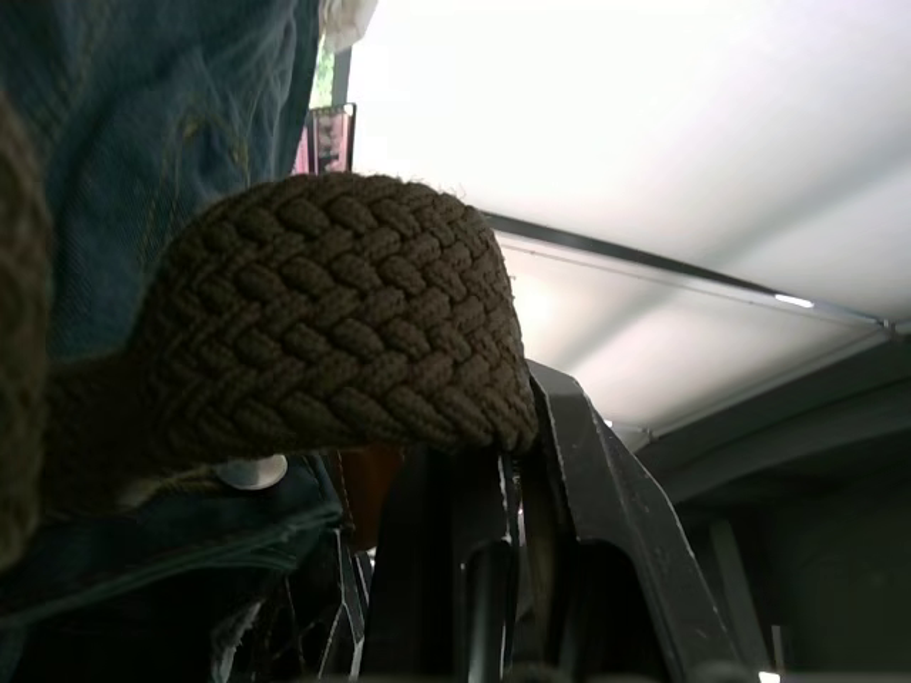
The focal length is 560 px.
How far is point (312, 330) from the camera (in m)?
0.061
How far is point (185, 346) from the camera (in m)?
0.063
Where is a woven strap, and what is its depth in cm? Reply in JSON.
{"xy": [328, 312], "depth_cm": 6.1}
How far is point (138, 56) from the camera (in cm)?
15.9
